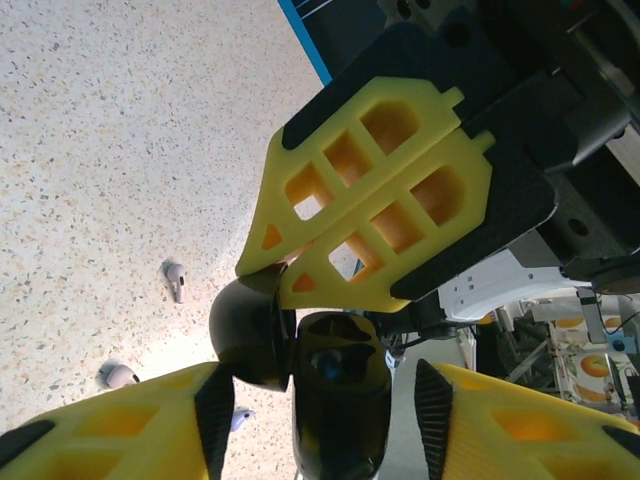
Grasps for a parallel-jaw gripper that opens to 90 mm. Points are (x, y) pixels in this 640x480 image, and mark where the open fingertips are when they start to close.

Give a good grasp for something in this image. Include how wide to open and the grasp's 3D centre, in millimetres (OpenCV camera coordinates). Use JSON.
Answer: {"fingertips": [[158, 288], [190, 280]], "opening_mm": 32, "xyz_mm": [-122, 38, 327]}

